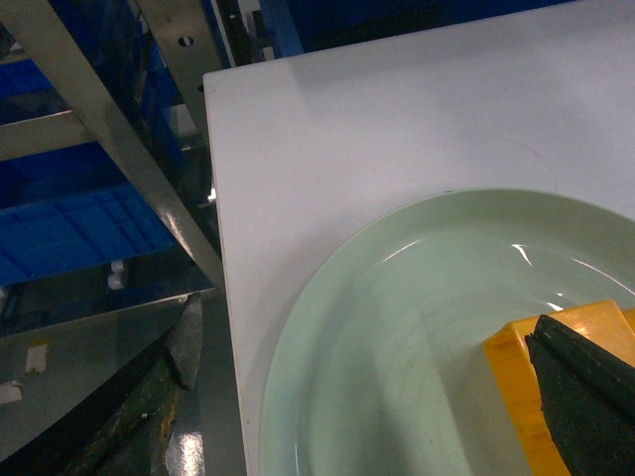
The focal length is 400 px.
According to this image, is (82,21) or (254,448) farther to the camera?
(82,21)

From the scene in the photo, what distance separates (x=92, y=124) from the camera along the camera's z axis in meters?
0.336

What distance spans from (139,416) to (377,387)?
96 millimetres

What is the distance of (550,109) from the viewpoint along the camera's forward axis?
0.214 metres

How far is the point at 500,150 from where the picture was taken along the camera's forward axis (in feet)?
0.665

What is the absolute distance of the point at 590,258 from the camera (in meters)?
0.167

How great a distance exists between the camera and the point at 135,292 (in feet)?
2.323

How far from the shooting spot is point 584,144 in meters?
0.202

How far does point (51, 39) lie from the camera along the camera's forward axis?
10.60 inches

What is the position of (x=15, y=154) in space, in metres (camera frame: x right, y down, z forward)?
(-0.272, -0.083, 0.348)

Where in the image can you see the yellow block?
(516, 388)

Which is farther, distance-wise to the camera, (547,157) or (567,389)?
(547,157)

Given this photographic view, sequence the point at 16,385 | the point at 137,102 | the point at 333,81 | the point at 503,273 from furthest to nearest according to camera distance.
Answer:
the point at 16,385
the point at 137,102
the point at 333,81
the point at 503,273

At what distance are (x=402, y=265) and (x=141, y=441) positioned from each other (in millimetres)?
120

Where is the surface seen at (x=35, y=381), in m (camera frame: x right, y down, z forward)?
(-0.633, 0.293, 0.868)

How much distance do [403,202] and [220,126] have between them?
11.0 cm

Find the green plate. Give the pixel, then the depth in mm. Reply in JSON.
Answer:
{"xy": [397, 328], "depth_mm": 160}

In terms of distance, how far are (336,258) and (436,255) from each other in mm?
46

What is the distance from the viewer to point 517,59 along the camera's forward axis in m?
0.233
